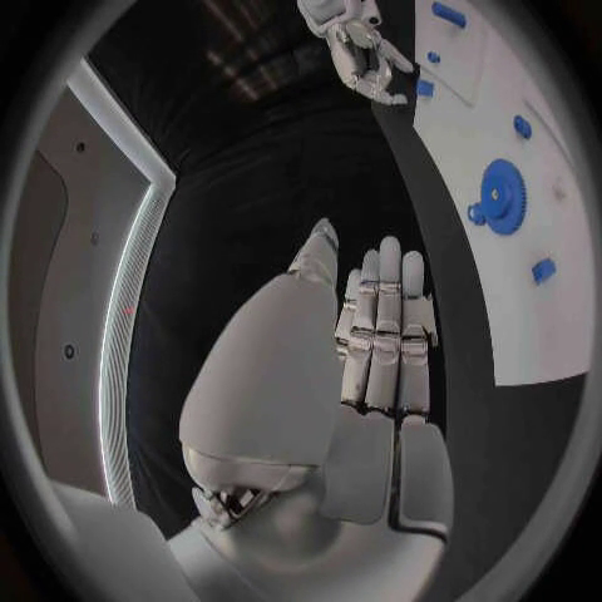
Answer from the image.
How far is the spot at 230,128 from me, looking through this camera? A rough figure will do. 96 centimeters
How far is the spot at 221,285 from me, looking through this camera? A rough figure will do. 74 centimeters
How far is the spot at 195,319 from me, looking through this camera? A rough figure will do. 73 centimeters
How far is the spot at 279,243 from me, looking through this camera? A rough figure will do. 70 centimeters
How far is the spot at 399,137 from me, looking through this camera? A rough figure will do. 33 centimeters
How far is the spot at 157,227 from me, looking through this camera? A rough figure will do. 113 centimeters
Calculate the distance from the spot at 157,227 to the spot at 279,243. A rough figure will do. 131 centimeters
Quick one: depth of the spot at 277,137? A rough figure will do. 91 centimeters
